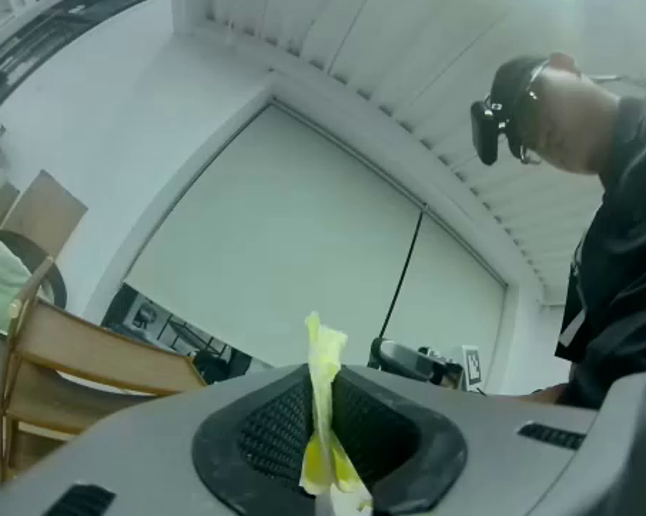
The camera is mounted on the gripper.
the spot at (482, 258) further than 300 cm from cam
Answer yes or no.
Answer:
No
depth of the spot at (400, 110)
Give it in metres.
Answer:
1.582 m
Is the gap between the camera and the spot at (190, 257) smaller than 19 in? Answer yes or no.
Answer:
No
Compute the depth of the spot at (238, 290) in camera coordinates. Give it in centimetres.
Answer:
126.9 cm
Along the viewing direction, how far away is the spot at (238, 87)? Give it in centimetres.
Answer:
131.9 cm
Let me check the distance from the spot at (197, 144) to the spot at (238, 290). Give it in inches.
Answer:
37.4 in
